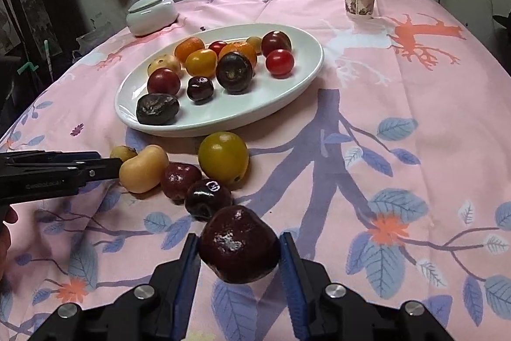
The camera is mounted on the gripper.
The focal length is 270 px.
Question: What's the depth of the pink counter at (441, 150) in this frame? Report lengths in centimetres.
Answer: 18.1 centimeters

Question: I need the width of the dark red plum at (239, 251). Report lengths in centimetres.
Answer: 3.5 centimeters

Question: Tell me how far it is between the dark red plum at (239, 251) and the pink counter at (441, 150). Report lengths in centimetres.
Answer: 19.4 centimeters

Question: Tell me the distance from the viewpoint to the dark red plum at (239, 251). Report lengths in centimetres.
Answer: 10.4 centimeters

